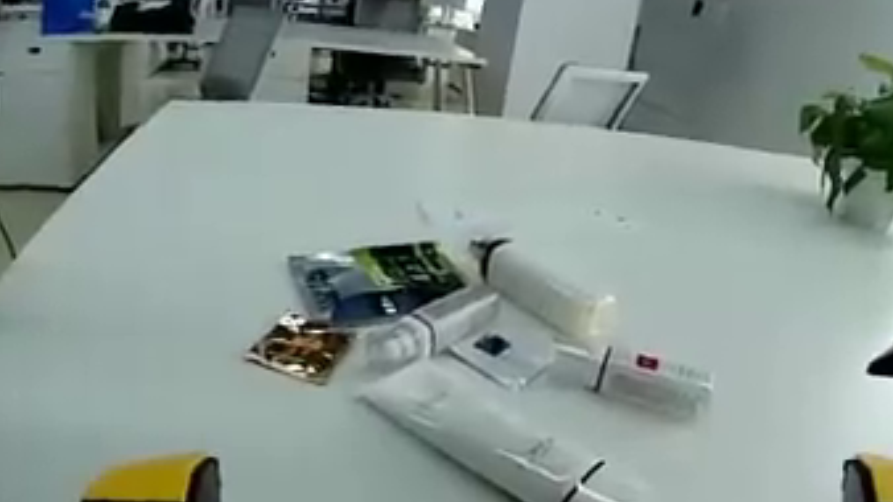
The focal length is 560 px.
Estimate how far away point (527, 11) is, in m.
2.851
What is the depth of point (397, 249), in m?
0.544
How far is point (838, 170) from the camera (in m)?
0.980
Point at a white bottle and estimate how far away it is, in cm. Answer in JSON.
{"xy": [585, 315], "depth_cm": 44.9}
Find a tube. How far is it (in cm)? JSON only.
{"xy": [550, 474], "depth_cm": 27.3}
